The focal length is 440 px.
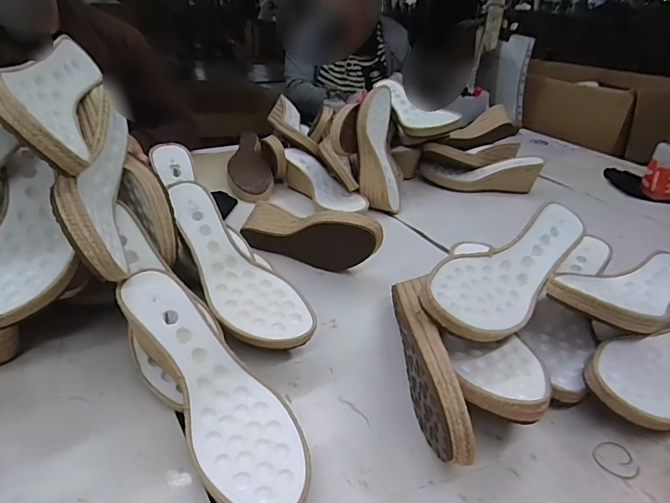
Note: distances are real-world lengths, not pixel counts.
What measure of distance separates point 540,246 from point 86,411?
48.2 centimetres

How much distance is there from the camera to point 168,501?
0.337m

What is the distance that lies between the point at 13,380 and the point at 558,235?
0.584 meters

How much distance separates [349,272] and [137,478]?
14.34 inches

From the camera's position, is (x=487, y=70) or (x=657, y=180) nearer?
(x=657, y=180)

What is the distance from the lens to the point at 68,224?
353 mm

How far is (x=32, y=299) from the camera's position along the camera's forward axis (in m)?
0.376

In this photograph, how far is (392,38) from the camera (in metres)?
1.437

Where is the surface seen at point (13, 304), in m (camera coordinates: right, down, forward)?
(-0.269, 0.045, 0.372)

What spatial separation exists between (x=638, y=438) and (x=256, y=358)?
36.8 centimetres

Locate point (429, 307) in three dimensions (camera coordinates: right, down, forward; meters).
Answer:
(0.082, 0.049, 0.384)

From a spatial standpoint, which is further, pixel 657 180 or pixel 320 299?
pixel 657 180

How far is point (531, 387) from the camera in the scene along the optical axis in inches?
14.65

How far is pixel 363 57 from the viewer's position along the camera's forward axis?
55.97 inches

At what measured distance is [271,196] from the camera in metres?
0.835

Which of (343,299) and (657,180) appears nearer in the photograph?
(343,299)

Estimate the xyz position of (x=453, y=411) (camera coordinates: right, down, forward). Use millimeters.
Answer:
(90, 121, 335)

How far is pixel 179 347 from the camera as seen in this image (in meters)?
0.378

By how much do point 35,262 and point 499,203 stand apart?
2.514 ft

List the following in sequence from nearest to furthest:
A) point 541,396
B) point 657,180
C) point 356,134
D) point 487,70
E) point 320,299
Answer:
point 541,396, point 320,299, point 356,134, point 657,180, point 487,70

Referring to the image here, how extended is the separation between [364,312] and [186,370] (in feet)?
0.789

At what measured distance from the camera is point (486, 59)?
4.314ft

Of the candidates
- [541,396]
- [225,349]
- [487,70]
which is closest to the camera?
[541,396]
